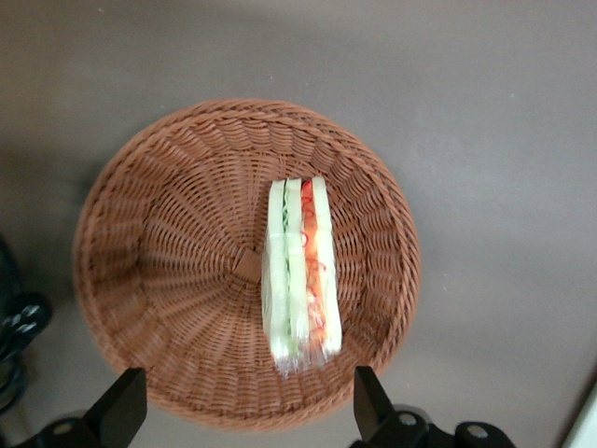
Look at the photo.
in the picture how much farther away the basket at pixel x=168, y=243 is than the spot at x=118, y=411
Report lengths in inches.

8.7 in.

How far is the sandwich at pixel x=300, y=271 from where the picture was taken, in inches?

10.3 in.

I wonder if the spot at x=97, y=184 is further away from the camera than the spot at x=23, y=407.

Nope.

